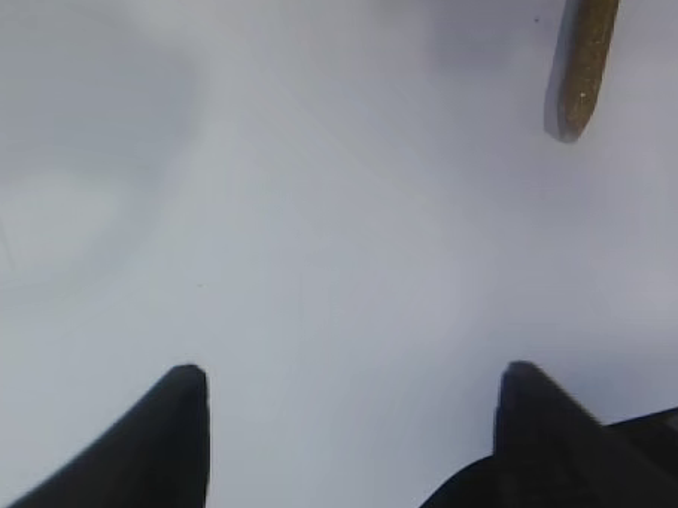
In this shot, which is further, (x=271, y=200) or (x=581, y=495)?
(x=271, y=200)

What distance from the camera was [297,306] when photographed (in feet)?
0.931

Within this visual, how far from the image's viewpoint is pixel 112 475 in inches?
3.35

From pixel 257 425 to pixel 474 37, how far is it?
171mm

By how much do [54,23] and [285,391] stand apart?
6.23 inches

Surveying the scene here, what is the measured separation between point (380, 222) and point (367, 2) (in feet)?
0.269

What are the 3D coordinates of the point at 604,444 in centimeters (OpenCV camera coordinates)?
(3.3, 2.4, 9.3)

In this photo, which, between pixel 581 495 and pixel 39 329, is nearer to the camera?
pixel 581 495

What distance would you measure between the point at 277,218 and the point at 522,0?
12.4 cm

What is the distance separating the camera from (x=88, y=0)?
24.9 cm

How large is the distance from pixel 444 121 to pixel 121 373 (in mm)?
155

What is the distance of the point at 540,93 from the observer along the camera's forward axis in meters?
0.283

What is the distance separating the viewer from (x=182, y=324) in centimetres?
27.7

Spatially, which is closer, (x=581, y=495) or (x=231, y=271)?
(x=581, y=495)

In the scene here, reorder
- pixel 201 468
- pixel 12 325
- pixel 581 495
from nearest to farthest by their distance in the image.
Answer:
pixel 581 495 < pixel 201 468 < pixel 12 325

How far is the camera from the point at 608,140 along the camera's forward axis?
0.292 meters

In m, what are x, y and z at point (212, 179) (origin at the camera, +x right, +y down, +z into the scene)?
(-0.046, -0.027, 0.268)

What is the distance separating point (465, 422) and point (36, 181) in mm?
191

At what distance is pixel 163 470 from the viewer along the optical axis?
0.093 m

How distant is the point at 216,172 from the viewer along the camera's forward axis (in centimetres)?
26.8

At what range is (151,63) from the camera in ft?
0.841

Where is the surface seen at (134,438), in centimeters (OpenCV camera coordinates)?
(-2.5, 2.3, 9.3)

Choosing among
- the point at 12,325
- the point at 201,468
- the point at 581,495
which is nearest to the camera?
the point at 581,495
